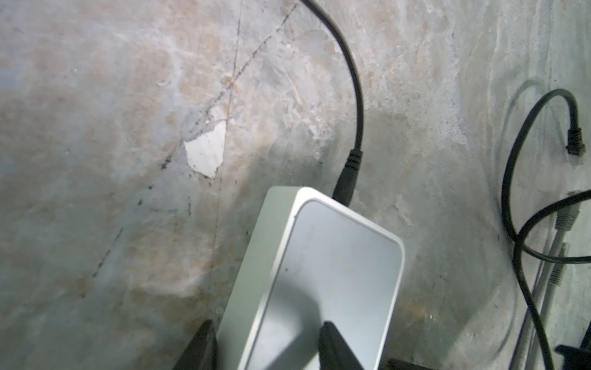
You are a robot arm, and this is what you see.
Question: Guess how far the spot at pixel (121,0) is from the lens.
Answer: roughly 7.6 cm

Question: What's the distance from my viewpoint to the spot at pixel (475,366)?
Answer: roughly 22.0 cm

Question: What's the range from the camera to the spot at pixel (116,240)?
Answer: roughly 7.7 cm

Question: What's the camera's distance to the spot at pixel (463,293)?
Answer: roughly 20.5 cm

Question: What is the distance between the spot at pixel (363,72) and the spot at pixel (475,366), measured point to point?
Answer: roughly 23.2 cm

